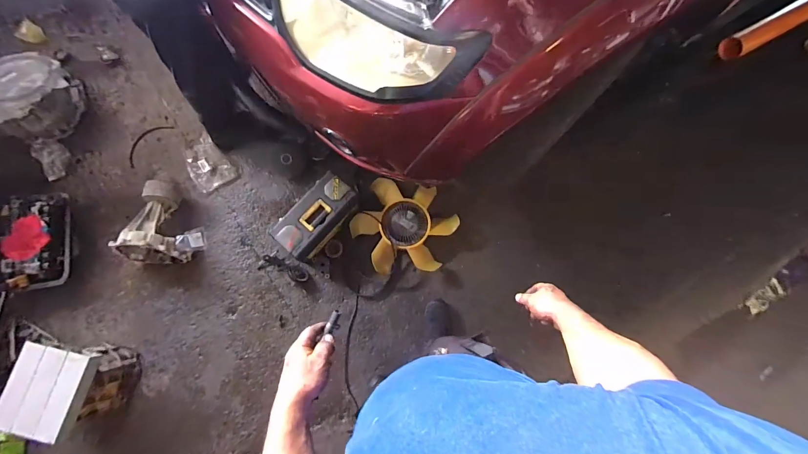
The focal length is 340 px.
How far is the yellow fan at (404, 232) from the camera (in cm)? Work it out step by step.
Endpoints: (349, 223), (460, 223)
Real size ≈ 47.0 cm
Size in pixels = 460 - 349 = 111 px
Depth = focal length × real size / size in pixels = 340 × 47.0 / 111 = 144.0 cm
